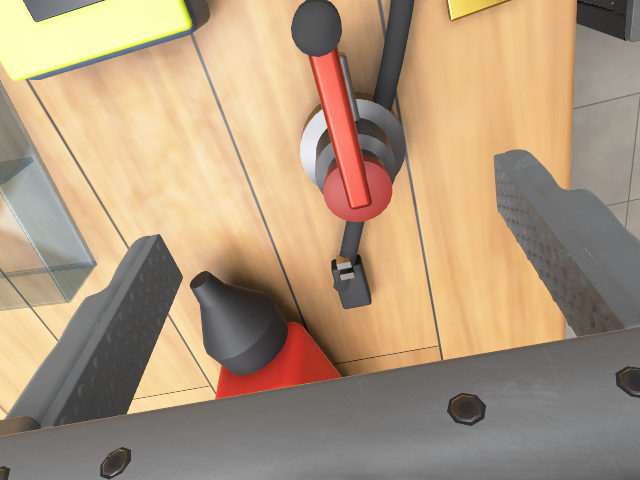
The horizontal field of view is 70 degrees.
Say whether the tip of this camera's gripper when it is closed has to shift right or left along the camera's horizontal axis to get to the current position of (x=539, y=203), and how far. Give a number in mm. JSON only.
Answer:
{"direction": "right", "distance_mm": 53}

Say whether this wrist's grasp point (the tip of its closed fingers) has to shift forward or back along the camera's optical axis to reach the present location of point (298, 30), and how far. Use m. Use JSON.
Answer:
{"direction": "forward", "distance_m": 0.077}

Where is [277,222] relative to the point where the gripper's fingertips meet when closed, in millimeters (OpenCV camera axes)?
(-39, -9, 250)

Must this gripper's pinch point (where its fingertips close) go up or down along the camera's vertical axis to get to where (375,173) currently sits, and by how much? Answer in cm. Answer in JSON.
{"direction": "up", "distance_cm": 3.5}

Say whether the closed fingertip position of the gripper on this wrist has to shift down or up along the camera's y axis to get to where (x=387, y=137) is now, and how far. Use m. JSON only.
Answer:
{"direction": "up", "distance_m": 0.069}

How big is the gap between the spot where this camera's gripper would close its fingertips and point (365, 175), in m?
0.135

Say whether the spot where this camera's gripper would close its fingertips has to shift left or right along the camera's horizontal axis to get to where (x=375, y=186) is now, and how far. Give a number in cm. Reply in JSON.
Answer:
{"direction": "right", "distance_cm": 3.3}

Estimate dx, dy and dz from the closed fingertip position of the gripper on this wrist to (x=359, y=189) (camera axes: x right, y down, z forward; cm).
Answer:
(2.3, -2.5, 13.1)

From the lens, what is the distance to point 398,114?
351 mm

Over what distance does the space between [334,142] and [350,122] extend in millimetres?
15

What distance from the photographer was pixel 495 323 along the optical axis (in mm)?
469

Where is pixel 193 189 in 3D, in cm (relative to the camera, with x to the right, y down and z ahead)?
(-10.6, -4.2, 38.8)

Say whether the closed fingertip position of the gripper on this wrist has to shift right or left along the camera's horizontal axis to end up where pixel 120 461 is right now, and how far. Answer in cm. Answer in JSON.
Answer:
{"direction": "left", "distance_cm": 3.1}

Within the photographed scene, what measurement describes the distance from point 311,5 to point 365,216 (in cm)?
12.9

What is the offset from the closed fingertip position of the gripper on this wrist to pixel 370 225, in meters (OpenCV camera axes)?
(0.043, -0.006, 0.251)

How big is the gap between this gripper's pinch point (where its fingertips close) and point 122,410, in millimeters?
81

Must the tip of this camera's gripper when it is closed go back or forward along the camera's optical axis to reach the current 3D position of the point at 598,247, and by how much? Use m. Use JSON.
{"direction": "back", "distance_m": 0.060}

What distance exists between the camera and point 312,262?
429mm

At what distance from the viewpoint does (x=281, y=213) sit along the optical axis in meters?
0.400
